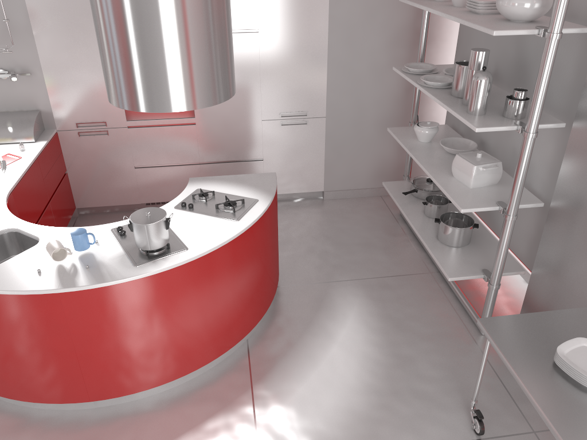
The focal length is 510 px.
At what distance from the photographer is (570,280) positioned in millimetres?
2894

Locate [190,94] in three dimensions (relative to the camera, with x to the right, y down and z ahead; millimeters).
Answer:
(-475, -579, 2348)

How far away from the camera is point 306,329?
3.49 meters

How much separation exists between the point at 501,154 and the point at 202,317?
2372mm

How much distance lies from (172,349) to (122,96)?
1403 millimetres

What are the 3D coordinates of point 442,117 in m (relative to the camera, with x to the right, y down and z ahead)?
(1.44, -1.00, 4.92)

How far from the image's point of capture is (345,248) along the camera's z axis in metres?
4.37

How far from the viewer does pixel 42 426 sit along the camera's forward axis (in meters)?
2.82

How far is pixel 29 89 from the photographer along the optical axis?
4252 mm

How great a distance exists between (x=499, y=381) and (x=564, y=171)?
4.28 ft

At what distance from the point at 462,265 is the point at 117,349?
2.23m

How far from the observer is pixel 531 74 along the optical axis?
127 inches

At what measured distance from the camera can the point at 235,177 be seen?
3553 mm

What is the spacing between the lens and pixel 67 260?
2.67 metres

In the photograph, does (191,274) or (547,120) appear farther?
(547,120)

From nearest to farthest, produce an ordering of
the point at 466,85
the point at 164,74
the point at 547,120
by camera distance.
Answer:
the point at 164,74, the point at 547,120, the point at 466,85

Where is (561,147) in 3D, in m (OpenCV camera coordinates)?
(1.57, -0.43, 2.99)

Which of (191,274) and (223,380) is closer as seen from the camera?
(191,274)

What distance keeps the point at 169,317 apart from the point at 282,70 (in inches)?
102

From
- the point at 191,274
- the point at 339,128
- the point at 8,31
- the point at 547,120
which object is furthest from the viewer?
the point at 339,128

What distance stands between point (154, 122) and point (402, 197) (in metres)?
2.28

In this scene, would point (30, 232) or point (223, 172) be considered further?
point (223, 172)

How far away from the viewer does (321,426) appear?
2.81 m
